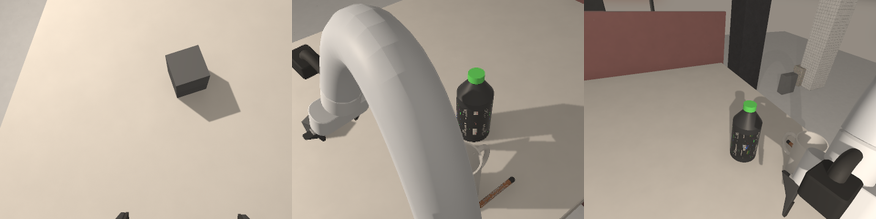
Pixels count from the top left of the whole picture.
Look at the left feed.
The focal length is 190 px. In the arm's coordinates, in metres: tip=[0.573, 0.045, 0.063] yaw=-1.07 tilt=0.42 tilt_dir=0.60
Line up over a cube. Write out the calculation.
Cube: pixel (187, 71)
Going straight down, the gripper lands at: (183, 189)
Offset right in the picture ~ 0.003 m
Offset up in the picture ~ 0.125 m
Picture right, in the arm's axes = (cos(yaw), sin(yaw)) = (cos(-1.07), sin(-1.07)) = (0.480, -0.877)
Picture up, in the arm's axes = (-sin(yaw), cos(yaw)) = (0.877, 0.480)
Move = offset right * picture right + offset up * picture up = 0.003 * (0.480, -0.877) + 0.125 * (0.877, 0.480) = (0.111, 0.057) m
Target = tip + move = (0.573, 0.045) + (0.111, 0.057) = (0.684, 0.102) m
Distance to move = sqrt(0.111**2 + 0.057**2) = 0.125 m
Lined up to begin with (within 0.02 m)? 0.125 >= 0.02, so no
